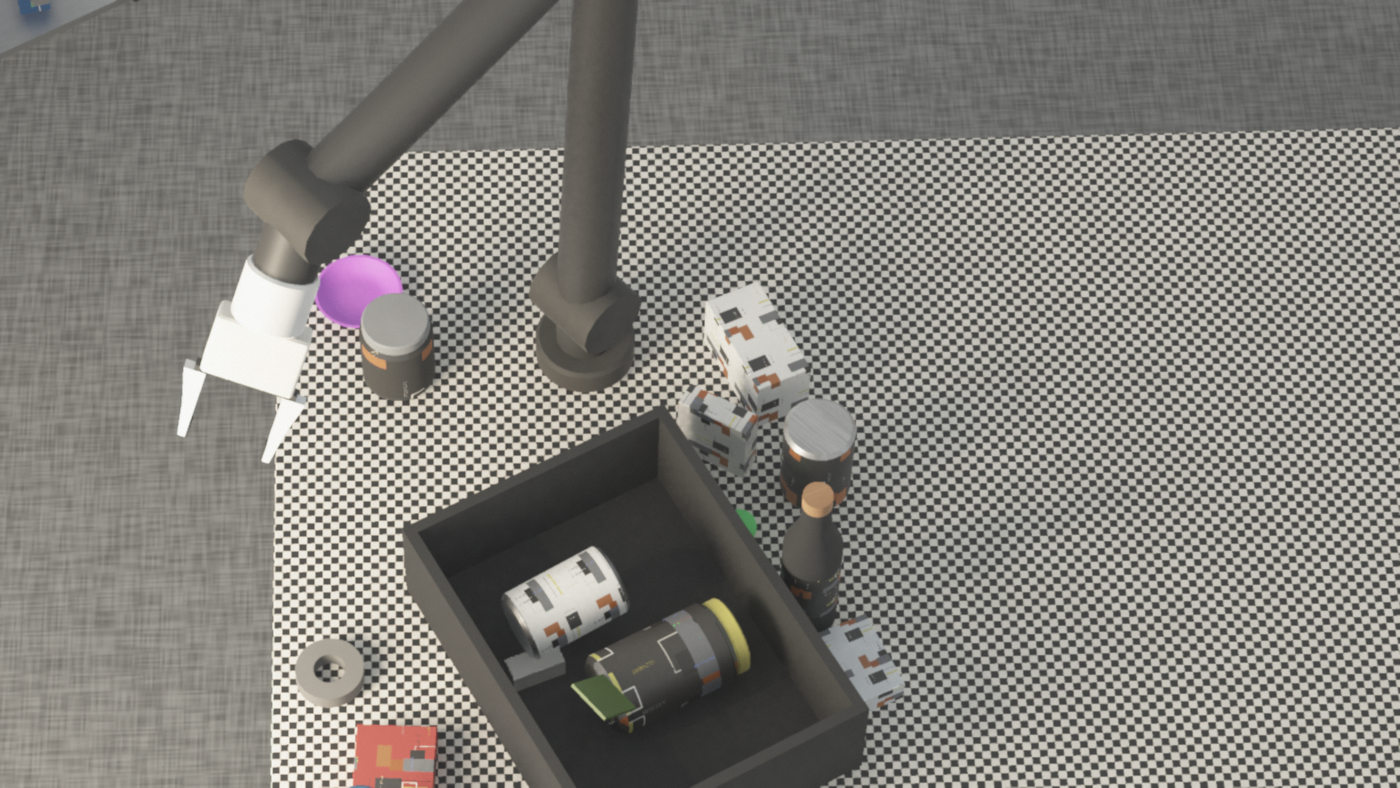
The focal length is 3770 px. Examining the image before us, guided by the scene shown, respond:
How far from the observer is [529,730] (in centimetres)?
362.0

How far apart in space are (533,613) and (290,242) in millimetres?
500

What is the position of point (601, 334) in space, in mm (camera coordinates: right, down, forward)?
(-102, -61, 3890)

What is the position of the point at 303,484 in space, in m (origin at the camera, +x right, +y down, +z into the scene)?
(-0.411, 0.094, 3.902)

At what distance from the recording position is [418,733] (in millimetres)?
3717

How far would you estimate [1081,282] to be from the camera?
406.3 centimetres

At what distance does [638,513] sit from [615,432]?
0.401 ft

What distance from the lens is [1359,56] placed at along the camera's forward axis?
5.303 m

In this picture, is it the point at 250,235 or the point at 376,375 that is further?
the point at 250,235

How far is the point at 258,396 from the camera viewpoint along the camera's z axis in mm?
4952

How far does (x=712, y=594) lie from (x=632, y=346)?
0.971 feet

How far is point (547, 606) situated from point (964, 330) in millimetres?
600

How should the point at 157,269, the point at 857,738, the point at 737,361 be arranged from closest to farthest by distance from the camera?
the point at 857,738 < the point at 737,361 < the point at 157,269

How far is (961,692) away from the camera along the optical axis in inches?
149.20

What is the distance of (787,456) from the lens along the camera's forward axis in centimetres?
383.8

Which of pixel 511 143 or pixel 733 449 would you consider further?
pixel 511 143

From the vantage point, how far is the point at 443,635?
3775mm

